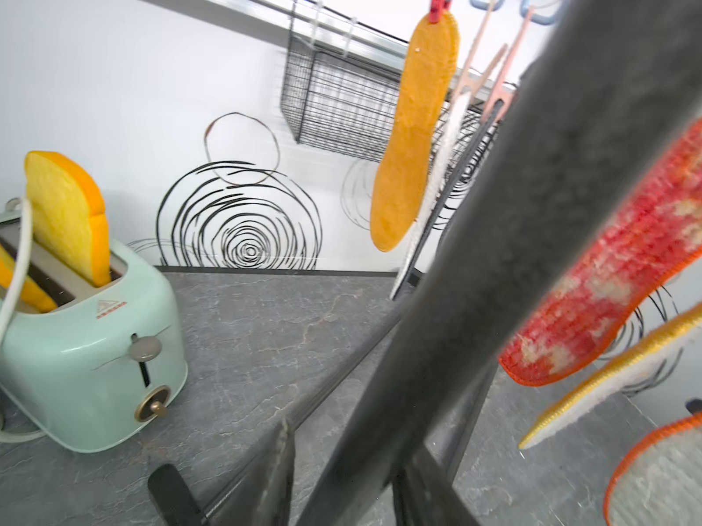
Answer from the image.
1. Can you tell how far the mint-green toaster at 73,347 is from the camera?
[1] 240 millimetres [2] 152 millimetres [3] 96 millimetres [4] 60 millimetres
[1] 240 millimetres
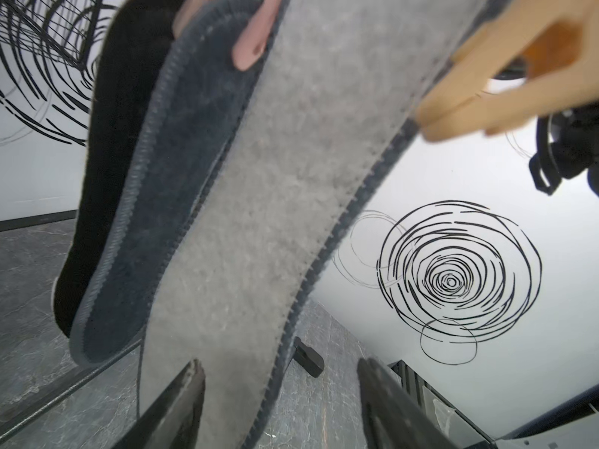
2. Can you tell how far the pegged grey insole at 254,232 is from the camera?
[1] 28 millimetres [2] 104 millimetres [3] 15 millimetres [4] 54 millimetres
[2] 104 millimetres
